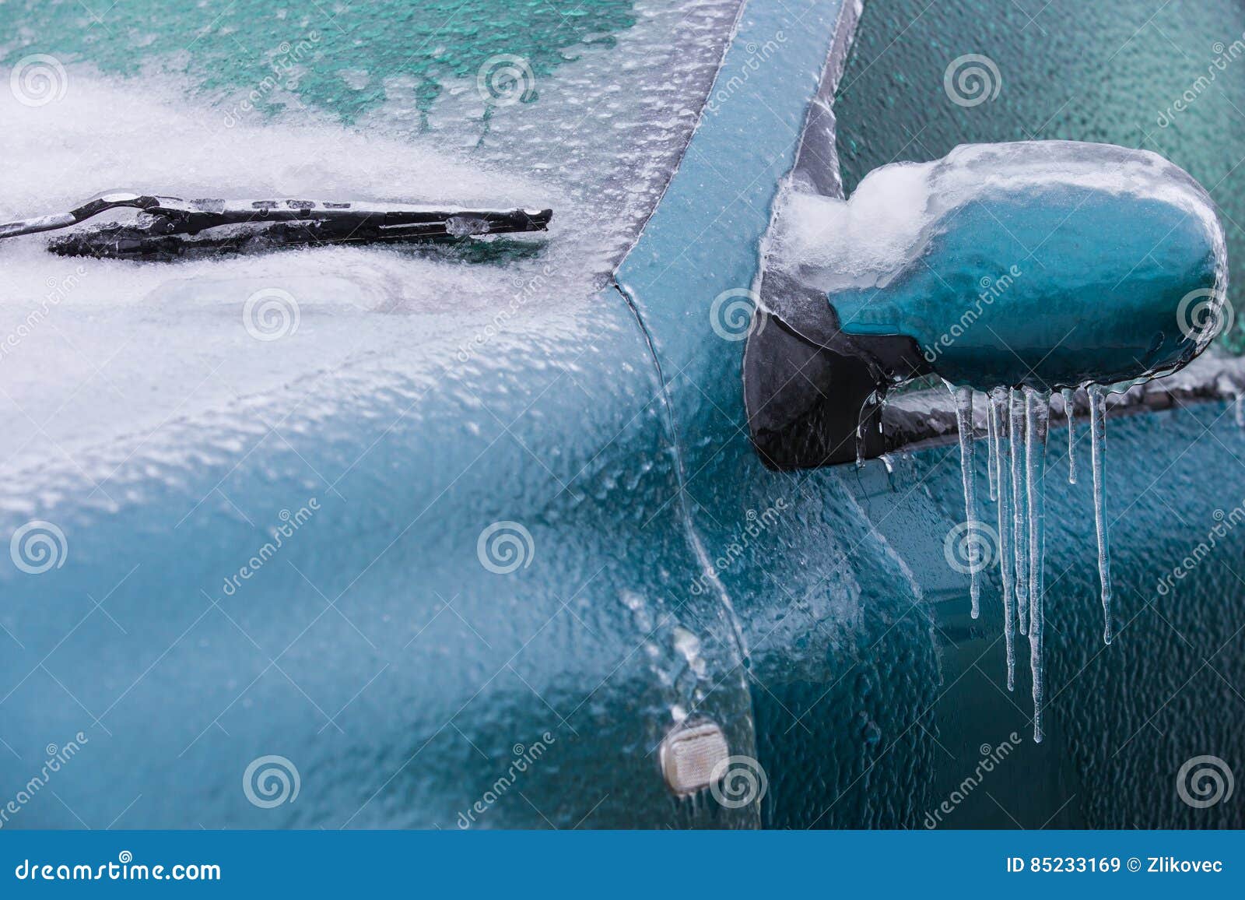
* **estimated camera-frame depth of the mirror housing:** 1.011 m
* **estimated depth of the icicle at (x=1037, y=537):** 1.161 m
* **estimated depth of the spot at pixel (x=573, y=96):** 1.206 m
